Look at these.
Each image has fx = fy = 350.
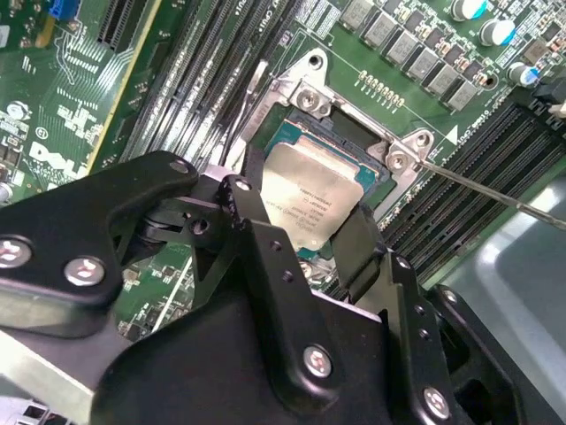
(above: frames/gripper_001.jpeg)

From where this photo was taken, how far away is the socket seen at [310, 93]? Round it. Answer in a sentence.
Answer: The distance from the camera to the socket seen at [310, 93] comes out to 13 cm.
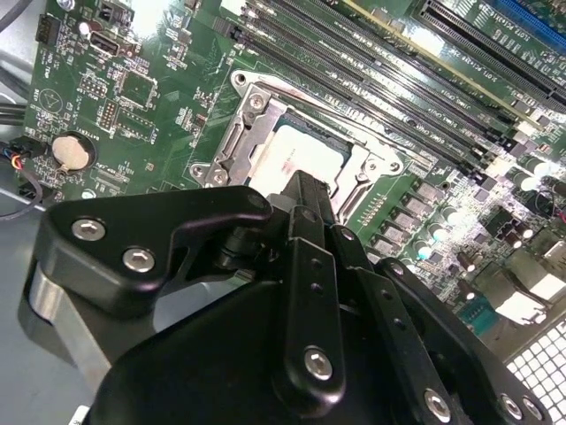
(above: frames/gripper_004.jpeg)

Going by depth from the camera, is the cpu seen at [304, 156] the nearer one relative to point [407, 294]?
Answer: no
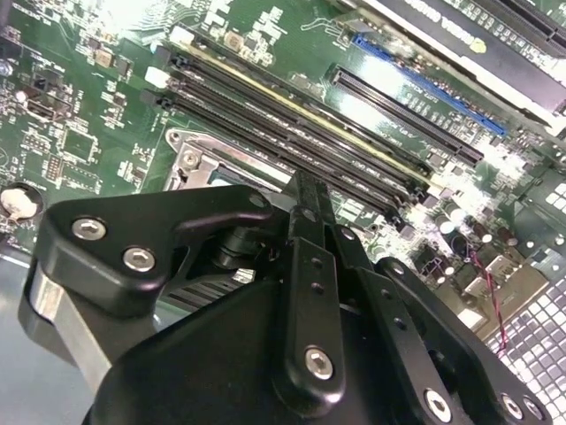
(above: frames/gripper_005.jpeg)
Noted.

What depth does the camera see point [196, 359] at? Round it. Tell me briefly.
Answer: Point [196, 359] sits 6 cm from the camera.
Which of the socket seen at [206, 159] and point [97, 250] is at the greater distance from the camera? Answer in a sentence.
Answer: In this photo, of the socket seen at [206, 159] and point [97, 250], the more distant one is the socket seen at [206, 159].
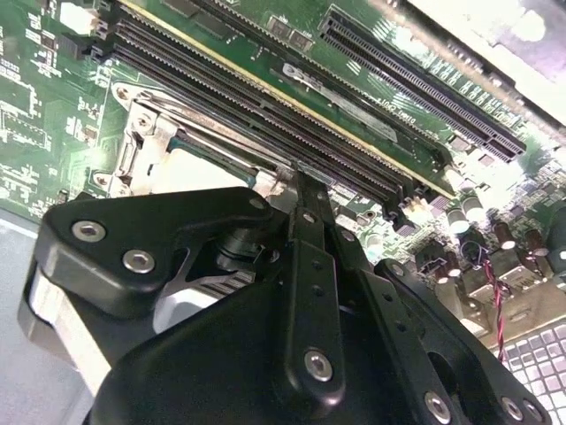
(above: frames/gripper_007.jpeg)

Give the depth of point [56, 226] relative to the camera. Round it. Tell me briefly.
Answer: The camera depth at point [56, 226] is 7 cm.
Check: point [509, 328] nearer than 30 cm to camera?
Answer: yes
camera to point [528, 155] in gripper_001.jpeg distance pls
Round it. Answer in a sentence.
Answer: Seen from the camera, point [528, 155] in gripper_001.jpeg lies at a depth of 15 cm.
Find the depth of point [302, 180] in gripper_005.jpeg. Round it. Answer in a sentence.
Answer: The distance between the lens and point [302, 180] in gripper_005.jpeg is 15 cm.
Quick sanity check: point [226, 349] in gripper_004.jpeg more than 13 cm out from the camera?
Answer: no
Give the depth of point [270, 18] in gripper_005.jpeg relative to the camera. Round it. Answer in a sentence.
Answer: Relative to the camera, point [270, 18] in gripper_005.jpeg sits at a depth of 16 cm.
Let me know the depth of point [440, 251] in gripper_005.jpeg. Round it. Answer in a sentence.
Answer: Looking through the camera, point [440, 251] in gripper_005.jpeg is about 22 cm away.
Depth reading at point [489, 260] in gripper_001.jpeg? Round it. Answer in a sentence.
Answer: Relative to the camera, point [489, 260] in gripper_001.jpeg sits at a depth of 17 cm.
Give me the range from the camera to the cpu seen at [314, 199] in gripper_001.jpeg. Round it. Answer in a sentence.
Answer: The cpu seen at [314, 199] in gripper_001.jpeg has a depth from the camera of 15 cm.
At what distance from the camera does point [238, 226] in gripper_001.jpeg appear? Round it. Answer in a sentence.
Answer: Along the camera's viewing axis, point [238, 226] in gripper_001.jpeg is 9 cm out.
